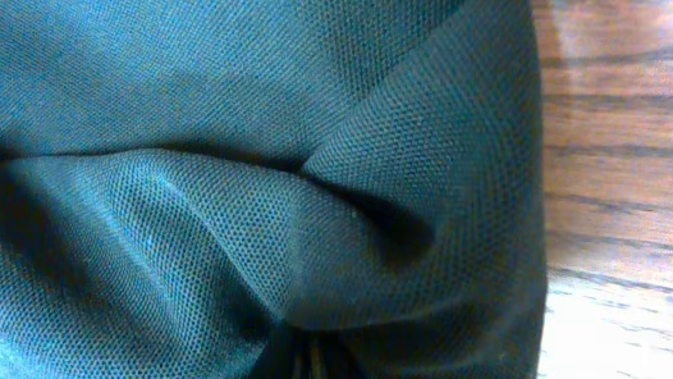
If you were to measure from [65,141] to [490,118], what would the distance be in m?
0.11

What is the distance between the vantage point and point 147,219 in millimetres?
94

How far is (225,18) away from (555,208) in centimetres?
8.0

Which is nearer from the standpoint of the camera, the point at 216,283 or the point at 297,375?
the point at 297,375

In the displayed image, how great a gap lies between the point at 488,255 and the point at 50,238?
106 millimetres

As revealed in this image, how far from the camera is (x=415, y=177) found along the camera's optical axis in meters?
0.08

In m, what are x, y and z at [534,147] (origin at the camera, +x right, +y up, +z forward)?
(0.033, 0.007, 0.072)

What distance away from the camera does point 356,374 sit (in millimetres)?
65

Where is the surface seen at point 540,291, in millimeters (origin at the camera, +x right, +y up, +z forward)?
(40, -20, 85)

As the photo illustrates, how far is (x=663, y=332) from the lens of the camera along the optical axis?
91mm

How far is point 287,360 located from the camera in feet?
0.23

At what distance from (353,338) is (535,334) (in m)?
0.04

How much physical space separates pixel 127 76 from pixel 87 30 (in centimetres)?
1.6

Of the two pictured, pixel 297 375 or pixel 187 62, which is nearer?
pixel 297 375

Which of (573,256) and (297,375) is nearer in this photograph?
(297,375)

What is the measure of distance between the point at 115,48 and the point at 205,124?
0.104ft

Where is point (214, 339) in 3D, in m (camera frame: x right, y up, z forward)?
(-0.027, -0.033, 0.091)

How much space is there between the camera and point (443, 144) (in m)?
0.07

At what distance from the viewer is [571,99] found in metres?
0.08

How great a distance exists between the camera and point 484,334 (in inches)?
3.14

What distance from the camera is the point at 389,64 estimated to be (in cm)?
8.0
